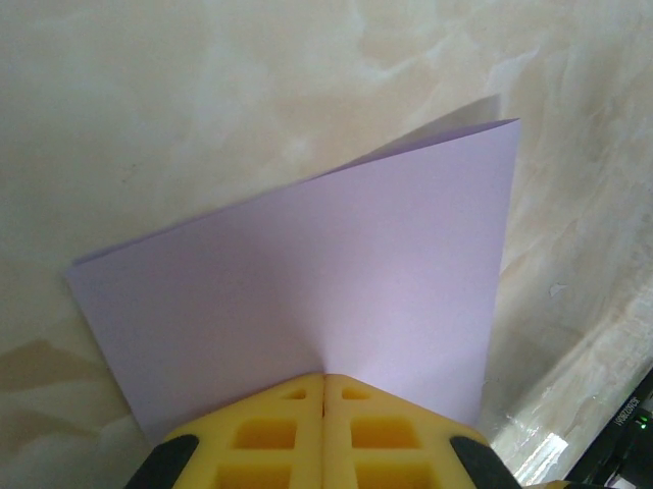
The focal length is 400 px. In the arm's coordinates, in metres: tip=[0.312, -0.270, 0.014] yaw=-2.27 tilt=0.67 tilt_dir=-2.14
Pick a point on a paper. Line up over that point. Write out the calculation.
Paper: pixel (357, 270)
Where the gripper would land: (319, 391)
Gap right in the picture ≈ 0.008 m
Gap up in the picture ≈ 0.029 m
Picture right, in the arm's axes = (cos(yaw), sin(yaw)) = (cos(-2.27), sin(-2.27)) = (-0.644, -0.765)
Picture up, in the arm's axes = (-sin(yaw), cos(yaw)) = (0.765, -0.644)
Move = gap right · picture right + gap up · picture up = 0.008 · (-0.644, -0.765) + 0.029 · (0.765, -0.644) = (0.017, -0.025) m
New position = tip + move = (0.312, -0.270) + (0.017, -0.025) = (0.329, -0.295) m
Distance to move = √(0.017² + (-0.025)²) = 0.030 m
Lined up to begin with (within 0.02 m)? 0.030 ≥ 0.02, so no
